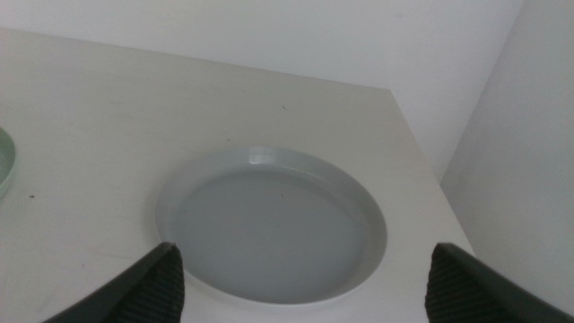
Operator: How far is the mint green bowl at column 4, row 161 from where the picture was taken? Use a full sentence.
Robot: The camera is separated from the mint green bowl at column 4, row 161 by 35.2 centimeters.
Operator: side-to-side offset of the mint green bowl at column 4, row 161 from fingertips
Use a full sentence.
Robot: Relative to the jaws, the side-to-side position of the mint green bowl at column 4, row 161 is 25.1 centimeters to the left.
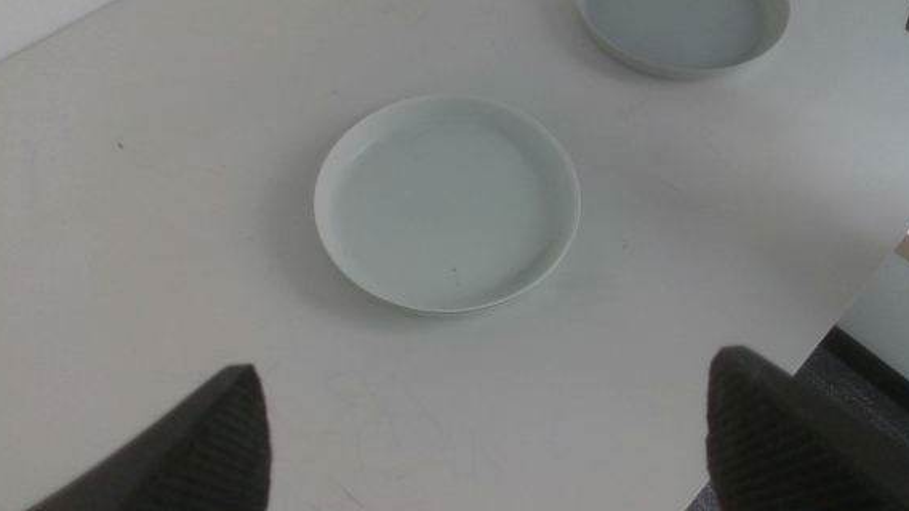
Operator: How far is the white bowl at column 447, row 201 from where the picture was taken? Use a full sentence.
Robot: The camera is separated from the white bowl by 53.5 centimeters.
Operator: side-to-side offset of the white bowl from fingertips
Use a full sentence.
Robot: Relative to the jaws, the side-to-side position of the white bowl is 1.9 centimeters to the left.
